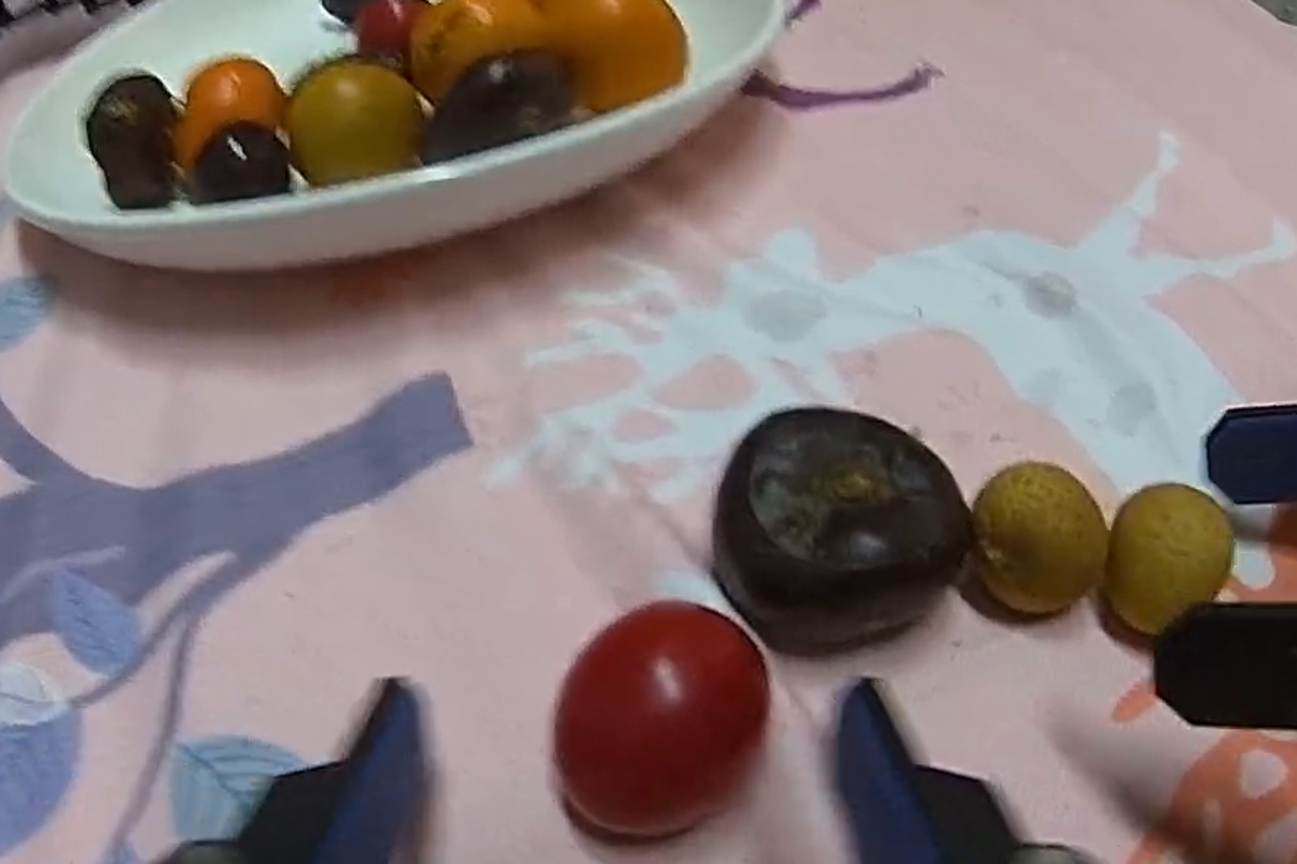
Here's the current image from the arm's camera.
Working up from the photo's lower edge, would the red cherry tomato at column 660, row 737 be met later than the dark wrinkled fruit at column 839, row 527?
no
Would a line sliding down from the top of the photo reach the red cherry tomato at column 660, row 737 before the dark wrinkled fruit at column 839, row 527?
no
